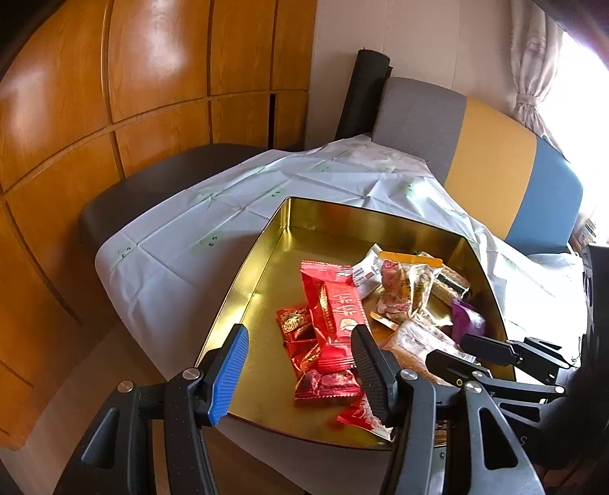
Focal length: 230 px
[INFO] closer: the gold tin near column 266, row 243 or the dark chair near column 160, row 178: the gold tin
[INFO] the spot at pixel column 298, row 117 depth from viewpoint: 117.4 centimeters
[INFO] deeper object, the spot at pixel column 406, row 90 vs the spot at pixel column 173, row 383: the spot at pixel column 406, row 90
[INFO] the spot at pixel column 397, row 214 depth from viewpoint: 39.4 centimeters
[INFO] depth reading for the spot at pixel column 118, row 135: 44.1 centimeters
